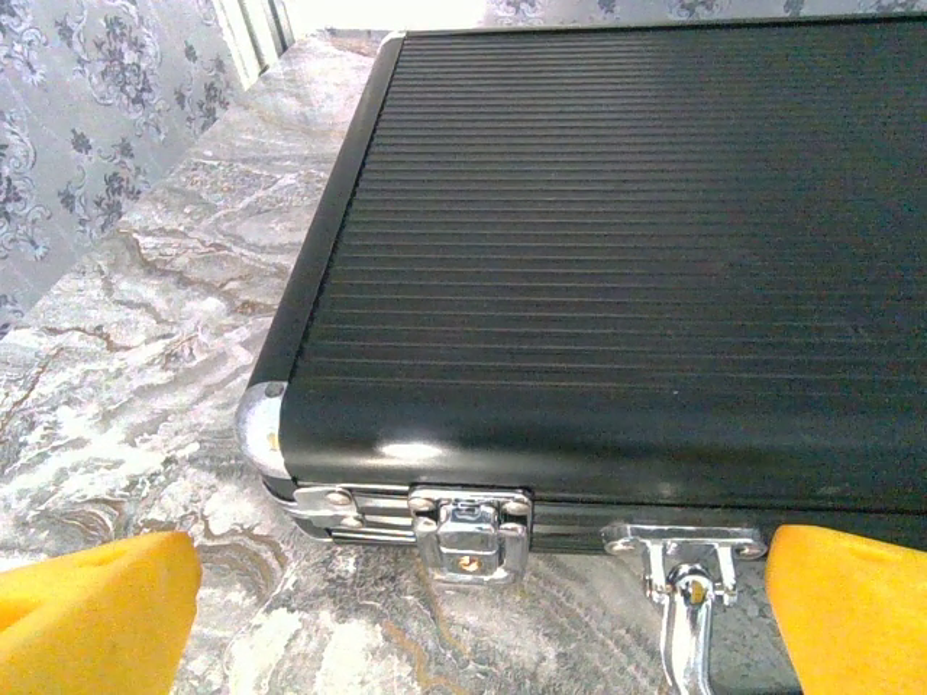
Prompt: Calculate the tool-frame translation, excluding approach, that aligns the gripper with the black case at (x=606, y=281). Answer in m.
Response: right: 0.030 m / up: 0.027 m

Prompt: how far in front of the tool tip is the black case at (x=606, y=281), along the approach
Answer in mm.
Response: 61 mm

